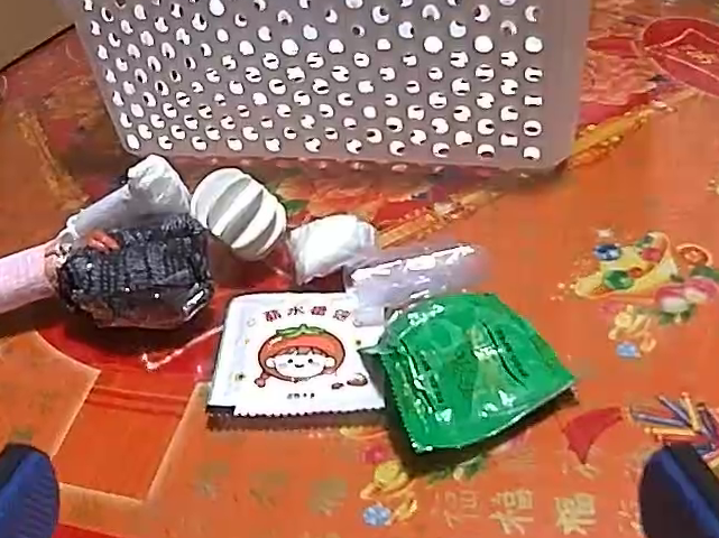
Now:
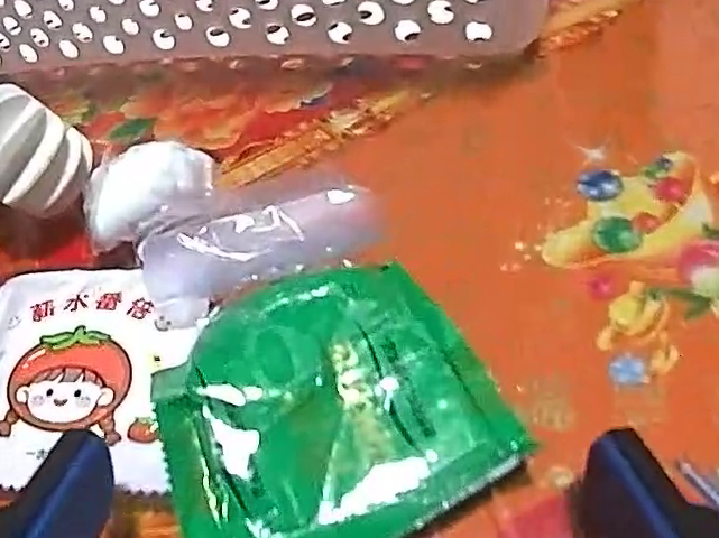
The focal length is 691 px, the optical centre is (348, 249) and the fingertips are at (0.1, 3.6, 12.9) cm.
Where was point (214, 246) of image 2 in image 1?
[389, 278]
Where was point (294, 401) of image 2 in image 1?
[453, 357]
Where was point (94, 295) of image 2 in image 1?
[307, 307]
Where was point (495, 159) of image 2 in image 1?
[541, 235]
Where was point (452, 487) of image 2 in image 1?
[538, 402]
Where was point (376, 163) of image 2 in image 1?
[470, 235]
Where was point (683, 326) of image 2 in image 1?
[658, 329]
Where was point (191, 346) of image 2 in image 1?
[381, 333]
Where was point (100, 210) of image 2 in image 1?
[306, 256]
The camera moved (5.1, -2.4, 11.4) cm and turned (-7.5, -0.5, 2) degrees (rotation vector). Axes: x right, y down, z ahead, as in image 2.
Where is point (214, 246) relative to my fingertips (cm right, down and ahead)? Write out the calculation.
In image 1: (389, 278)
Lens distortion: small
Corrected for the turn = (389, 278) rotated by (7.5, 0.5, -2) degrees = (395, 186)
Disparity in x = 395 - 214 = 181 px
Pixels from centre = 395 - 348 = 47 px
Depth = (focal length * move right - pixels from centre * move ahead) / disparity = (691 * 5.1 - 47 * 11.4) / 181 = (3524.1 - 535.8) / 181 = 2988.3 / 181 = 16.5 cm
Right of the camera = (x - centre x) * depth / focal length = (214 - 348) * 16.5 / 691 = -3.2 cm
Down from the camera = (y - centre y) * depth / focal length = (246 - 249) * 16.5 / 691 = -0.1 cm
Offset = (right, down, depth) - fingertips = (-3.2, -0.1, 16.5) - (0.1, 3.6, 12.9) = (-3.3, -3.7, 3.6) cm
Between the fingers? no
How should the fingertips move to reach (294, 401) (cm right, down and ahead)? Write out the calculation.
In image 1: (453, 357)
Lens distortion: small
Corrected for the turn = (453, 357) rotated by (7.5, 0.5, -2) degrees = (460, 262)
Disparity in x = 460 - 294 = 166 px
Pixels from centre = 460 - 348 = 112 px
Depth = (focal length * move right - pixels from centre * move ahead) / disparity = (691 * 5.1 - 112 * 11.4) / 166 = (3524.1 - 1276.8) / 166 = 2247.3 / 166 = 13.5 cm
Right of the camera = (x - centre x) * depth / focal length = (294 - 348) * 13.5 / 691 = -1.1 cm
Down from the camera = (y - centre y) * depth / focal length = (401 - 249) * 13.5 / 691 = 3.0 cm
Offset = (right, down, depth) - fingertips = (-1.1, 3.0, 13.5) - (0.1, 3.6, 12.9) = (-1.2, -0.6, 0.6) cm
Between the fingers? maybe
